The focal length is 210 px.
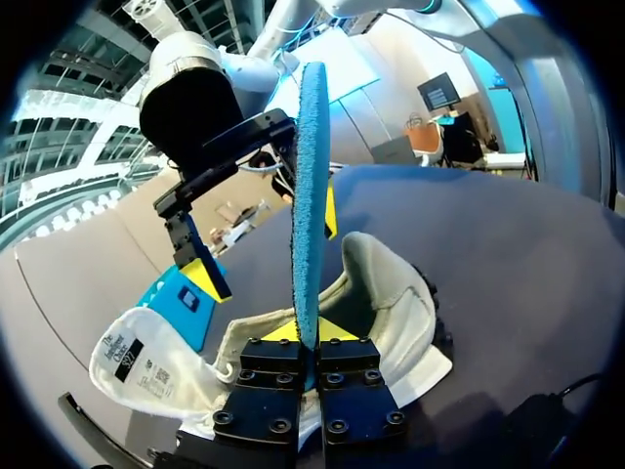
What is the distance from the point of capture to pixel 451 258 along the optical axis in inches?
7.78

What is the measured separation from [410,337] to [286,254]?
1.300ft

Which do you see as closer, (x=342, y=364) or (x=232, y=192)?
(x=342, y=364)

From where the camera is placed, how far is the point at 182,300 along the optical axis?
0.37m

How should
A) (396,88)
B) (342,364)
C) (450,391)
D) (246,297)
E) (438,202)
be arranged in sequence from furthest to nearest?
1. (396,88)
2. (246,297)
3. (438,202)
4. (450,391)
5. (342,364)

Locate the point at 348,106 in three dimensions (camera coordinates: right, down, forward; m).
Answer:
(0.367, -1.311, 1.703)

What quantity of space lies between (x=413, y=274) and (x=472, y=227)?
0.18 m

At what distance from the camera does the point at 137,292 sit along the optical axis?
1.52 metres

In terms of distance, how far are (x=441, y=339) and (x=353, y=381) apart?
10.8 centimetres

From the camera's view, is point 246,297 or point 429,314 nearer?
point 429,314

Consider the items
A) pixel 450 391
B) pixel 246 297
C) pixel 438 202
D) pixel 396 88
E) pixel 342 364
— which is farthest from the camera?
pixel 396 88

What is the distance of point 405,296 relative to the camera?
0.336 ft

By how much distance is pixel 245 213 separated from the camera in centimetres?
201.0

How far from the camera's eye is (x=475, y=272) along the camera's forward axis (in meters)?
0.16

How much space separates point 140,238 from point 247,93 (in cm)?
237.9

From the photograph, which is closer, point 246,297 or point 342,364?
point 342,364

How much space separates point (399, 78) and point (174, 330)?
2646 millimetres

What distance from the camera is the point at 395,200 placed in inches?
15.36

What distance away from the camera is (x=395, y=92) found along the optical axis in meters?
1.67

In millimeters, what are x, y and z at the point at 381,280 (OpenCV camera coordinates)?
(37, 22, 103)

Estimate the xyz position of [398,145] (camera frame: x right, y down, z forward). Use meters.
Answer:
(0.616, -0.660, 1.245)

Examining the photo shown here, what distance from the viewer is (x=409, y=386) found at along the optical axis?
0.10m

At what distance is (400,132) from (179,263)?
2247 millimetres
